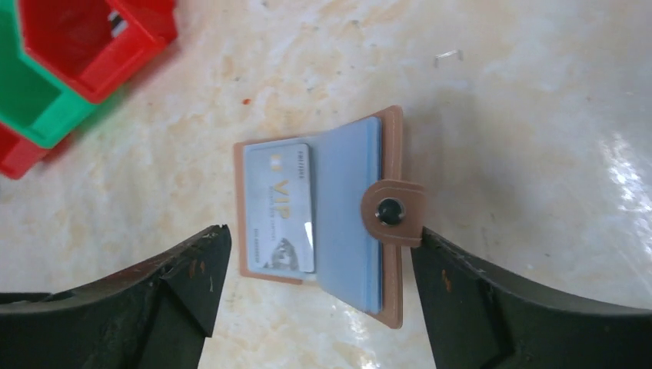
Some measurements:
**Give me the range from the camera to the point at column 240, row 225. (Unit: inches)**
10.5 inches

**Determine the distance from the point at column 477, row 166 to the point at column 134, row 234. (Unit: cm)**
33.5 centimeters

